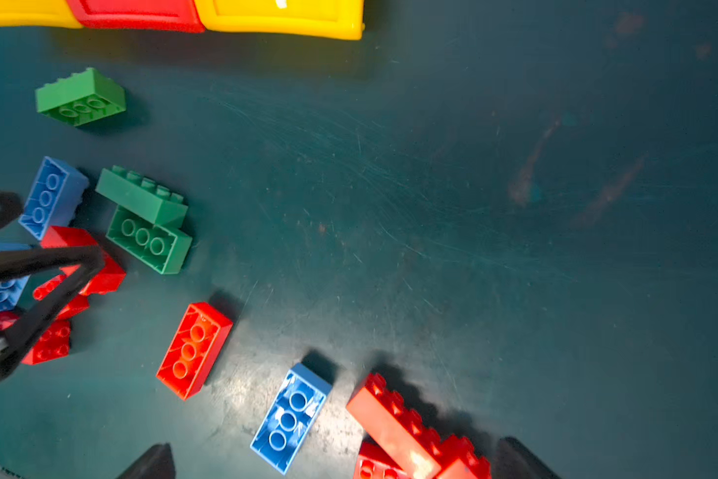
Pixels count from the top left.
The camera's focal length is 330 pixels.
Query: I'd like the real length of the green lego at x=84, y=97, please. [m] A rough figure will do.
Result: 0.07 m
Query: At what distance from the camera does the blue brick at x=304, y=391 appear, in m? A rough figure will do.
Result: 0.23 m
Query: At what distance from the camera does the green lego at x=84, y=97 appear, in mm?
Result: 275 mm
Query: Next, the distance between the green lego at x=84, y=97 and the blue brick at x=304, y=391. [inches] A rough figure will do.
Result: 11 in
